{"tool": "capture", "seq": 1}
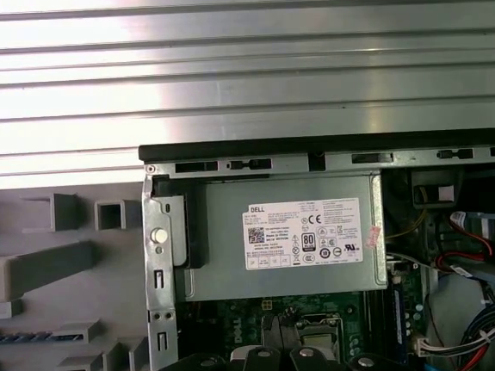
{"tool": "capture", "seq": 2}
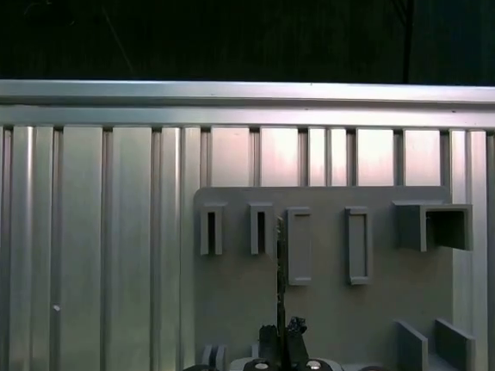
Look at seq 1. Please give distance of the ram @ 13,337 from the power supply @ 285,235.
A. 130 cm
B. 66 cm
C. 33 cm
C
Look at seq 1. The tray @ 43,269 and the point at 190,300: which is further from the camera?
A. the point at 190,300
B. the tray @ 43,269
B
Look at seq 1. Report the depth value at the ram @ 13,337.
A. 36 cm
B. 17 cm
A
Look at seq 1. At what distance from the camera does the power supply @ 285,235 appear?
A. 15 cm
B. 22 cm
B
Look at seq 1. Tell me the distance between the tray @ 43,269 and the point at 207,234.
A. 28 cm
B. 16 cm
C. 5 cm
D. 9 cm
B
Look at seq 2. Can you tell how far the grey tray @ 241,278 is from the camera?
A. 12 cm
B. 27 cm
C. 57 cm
B
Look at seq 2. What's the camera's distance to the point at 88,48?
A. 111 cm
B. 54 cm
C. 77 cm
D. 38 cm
A
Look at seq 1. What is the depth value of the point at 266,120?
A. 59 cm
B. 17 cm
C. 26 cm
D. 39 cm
D
